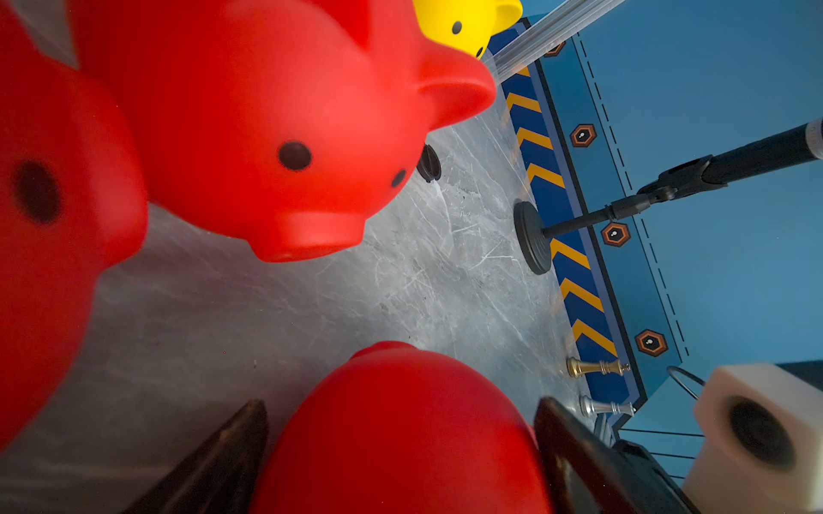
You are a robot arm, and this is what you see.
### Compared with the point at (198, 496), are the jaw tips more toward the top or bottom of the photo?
top

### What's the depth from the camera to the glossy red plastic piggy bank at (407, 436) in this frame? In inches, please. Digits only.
2.9

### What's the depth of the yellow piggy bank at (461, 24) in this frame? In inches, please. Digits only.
8.0

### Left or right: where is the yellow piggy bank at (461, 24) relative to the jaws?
right

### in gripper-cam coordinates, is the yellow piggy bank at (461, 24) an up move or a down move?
up

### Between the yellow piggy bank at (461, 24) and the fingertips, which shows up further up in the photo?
the yellow piggy bank at (461, 24)

